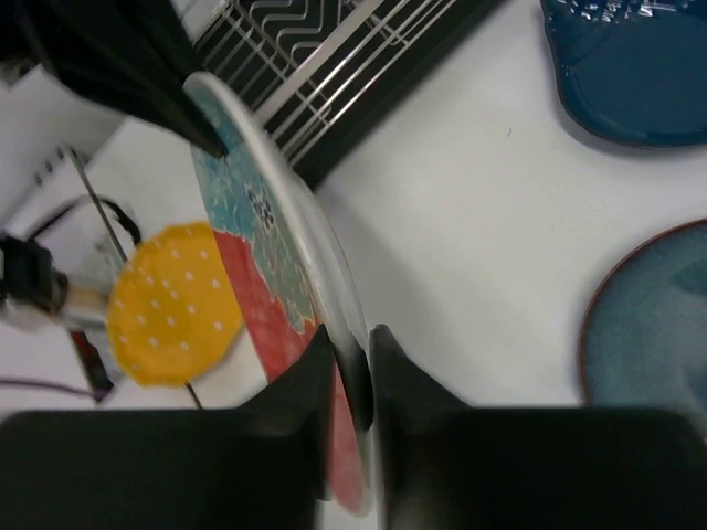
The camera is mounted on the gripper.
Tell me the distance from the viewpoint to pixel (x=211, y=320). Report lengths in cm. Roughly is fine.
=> 48
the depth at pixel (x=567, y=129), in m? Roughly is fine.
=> 0.38
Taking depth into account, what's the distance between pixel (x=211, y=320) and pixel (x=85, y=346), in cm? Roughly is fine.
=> 22
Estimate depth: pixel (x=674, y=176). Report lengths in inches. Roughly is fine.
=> 13
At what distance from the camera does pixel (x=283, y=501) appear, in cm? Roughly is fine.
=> 6
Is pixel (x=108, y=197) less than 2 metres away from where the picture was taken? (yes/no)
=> Yes
